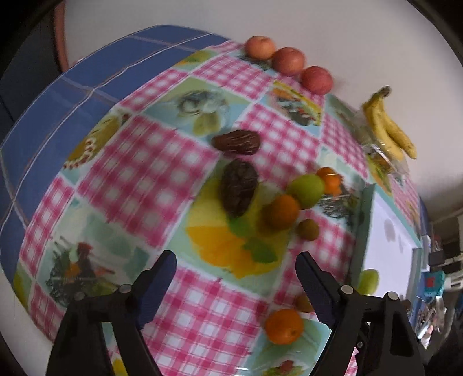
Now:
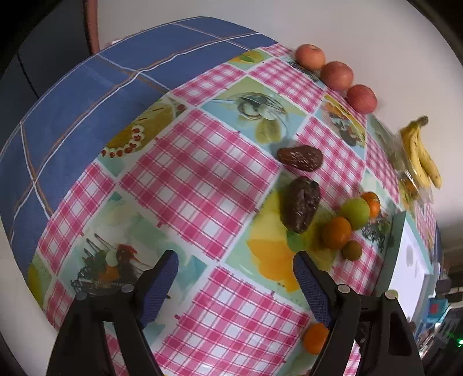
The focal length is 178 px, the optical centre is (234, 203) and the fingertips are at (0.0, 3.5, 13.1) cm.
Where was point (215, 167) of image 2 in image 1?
[154, 164]
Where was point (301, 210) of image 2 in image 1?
[235, 192]
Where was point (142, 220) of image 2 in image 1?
[95, 220]
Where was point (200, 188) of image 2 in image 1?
[141, 184]
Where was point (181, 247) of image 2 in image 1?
[126, 239]
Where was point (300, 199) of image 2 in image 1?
[231, 181]
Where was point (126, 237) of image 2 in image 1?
[83, 236]
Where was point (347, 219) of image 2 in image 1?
[295, 197]
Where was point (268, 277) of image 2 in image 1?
[212, 263]
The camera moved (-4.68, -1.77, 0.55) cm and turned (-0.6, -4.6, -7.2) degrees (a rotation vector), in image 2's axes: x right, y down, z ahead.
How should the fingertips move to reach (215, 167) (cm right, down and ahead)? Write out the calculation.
Same point in image 1: (154, 164)
Lens distortion: too large to triangulate
Depth by eye ≈ 17.2 cm
Right of the camera = (x - centre x) * depth / focal length = (215 - 234) * 17.2 / 178 = -1.8 cm
Down from the camera = (y - centre y) * depth / focal length = (167 - 203) * 17.2 / 178 = -3.5 cm
Offset = (right, down, depth) - fingertips = (-1.8, -3.5, 17.2) - (0.0, 3.5, 13.1) = (-1.8, -7.0, 4.1) cm
Between the fingers? no
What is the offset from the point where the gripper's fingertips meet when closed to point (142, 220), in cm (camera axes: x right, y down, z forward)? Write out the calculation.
Same point in image 1: (95, 220)
Lens distortion: too large to triangulate
Depth by eye ≈ 14.2 cm
Right of the camera ≈ -8.2 cm
Down from the camera ≈ 1.5 cm
Offset = (right, down, depth) - fingertips = (-8.2, 1.5, 14.2) - (0.0, 3.5, 13.1) = (-8.2, -2.0, 1.1) cm
Between the fingers? no
